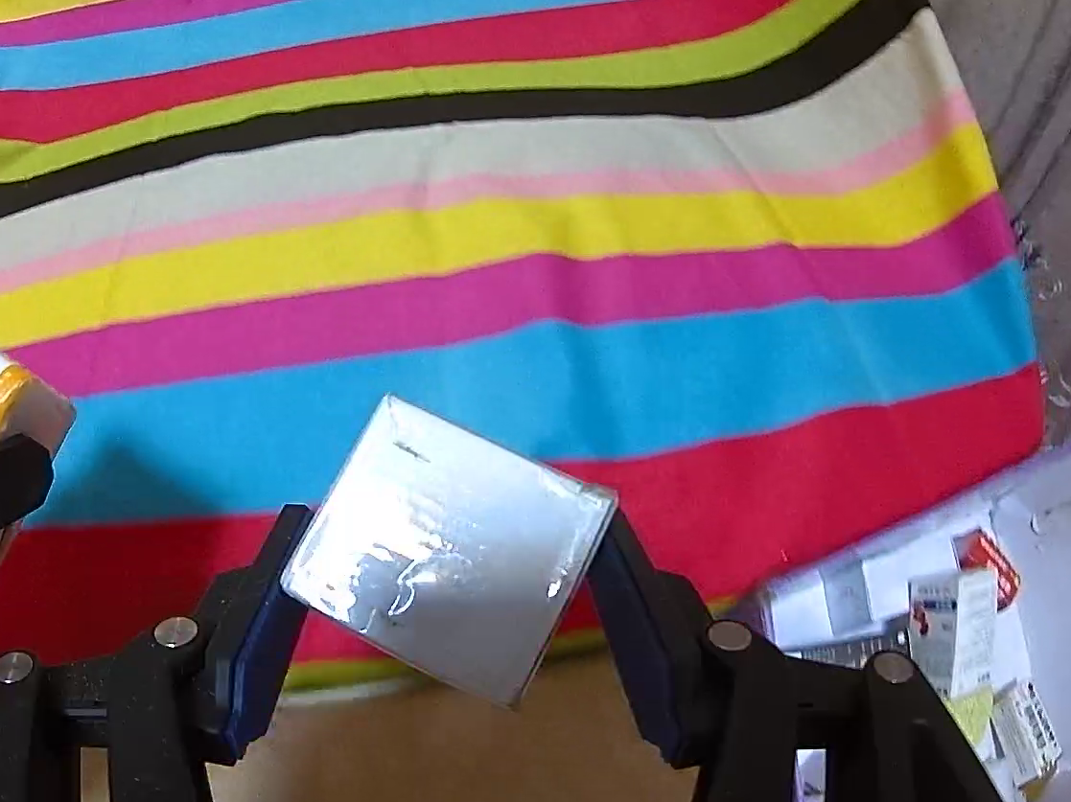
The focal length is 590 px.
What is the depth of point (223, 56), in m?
0.418
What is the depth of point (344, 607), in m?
0.089
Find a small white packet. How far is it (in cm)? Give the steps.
Position in the image: (452, 550)
Opposite edges: (331, 489), (565, 605)
Size in the image = sqrt((565 - 331)**2 + (605 - 489)**2) = 261 px
True size ~ 4.3 cm
Depth = focal length * true size / size in the image = 590 * 4.3 / 261 = 9.7 cm
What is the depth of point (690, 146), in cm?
34.0
